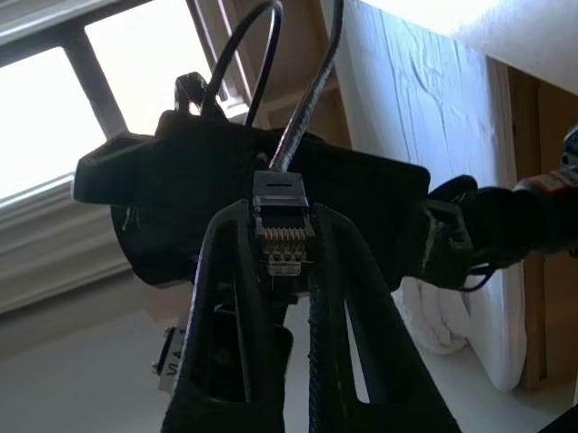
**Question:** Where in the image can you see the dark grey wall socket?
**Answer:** No dark grey wall socket in view, so I can't say.

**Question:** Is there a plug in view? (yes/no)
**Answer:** yes

